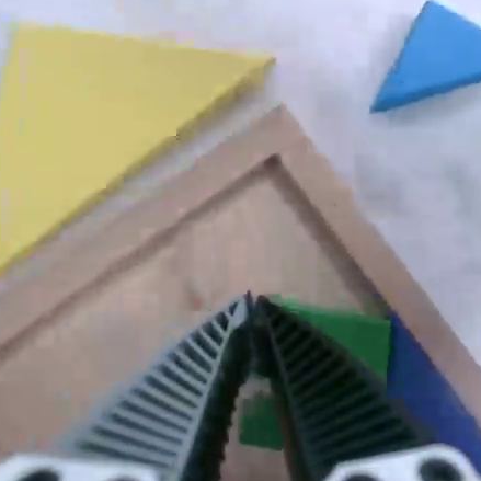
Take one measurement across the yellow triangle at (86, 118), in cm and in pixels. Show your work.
Physical size ≈ 4.8 cm
Endpoints: (18, 24), (128, 176)
Apparent size = √((128 − 18)² + (176 − 24)²) = 188 px
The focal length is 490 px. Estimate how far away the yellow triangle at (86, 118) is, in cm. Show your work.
Distance from the camera = focal length × physical size ÷ apparent size = 490 × 4.8 ÷ 188 = 12.5 cm
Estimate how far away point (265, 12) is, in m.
0.141
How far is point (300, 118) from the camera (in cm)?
14.0
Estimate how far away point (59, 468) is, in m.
0.072
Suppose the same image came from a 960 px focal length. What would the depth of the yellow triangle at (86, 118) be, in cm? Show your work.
Distance from the camera = focal length × physical size ÷ apparent size = 960 × 4.8 ÷ 188 = 24.5 cm
